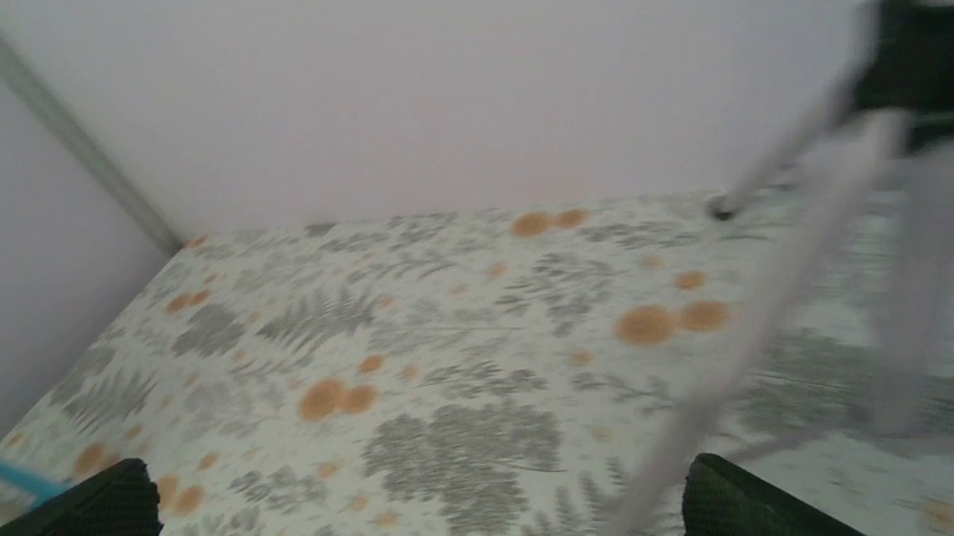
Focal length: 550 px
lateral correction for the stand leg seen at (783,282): right
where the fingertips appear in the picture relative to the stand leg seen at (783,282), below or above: below
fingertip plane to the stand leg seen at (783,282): 0.08 m
